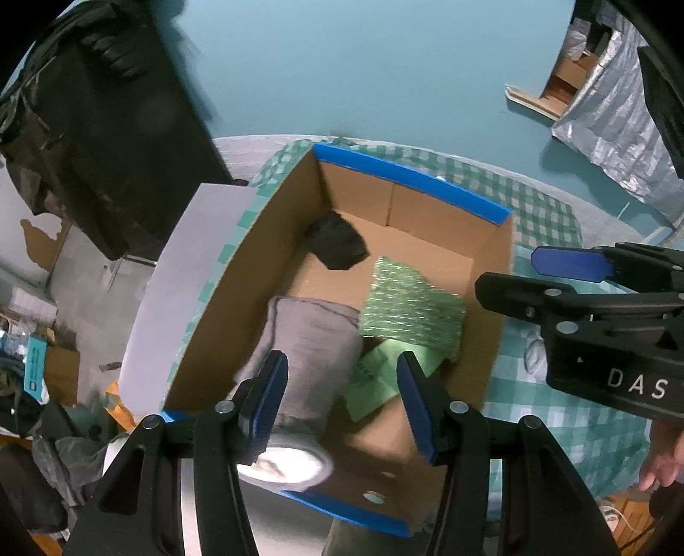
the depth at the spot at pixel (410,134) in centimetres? 72.6 centimetres
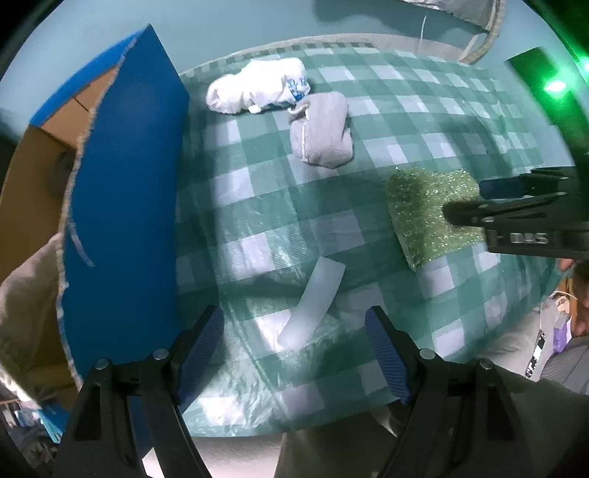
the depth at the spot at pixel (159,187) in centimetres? 14.4 centimetres
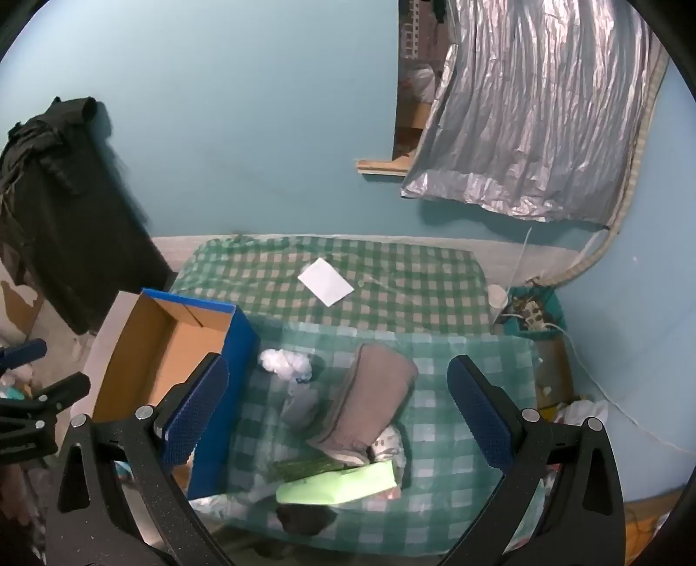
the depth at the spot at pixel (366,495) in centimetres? 27.0 centimetres
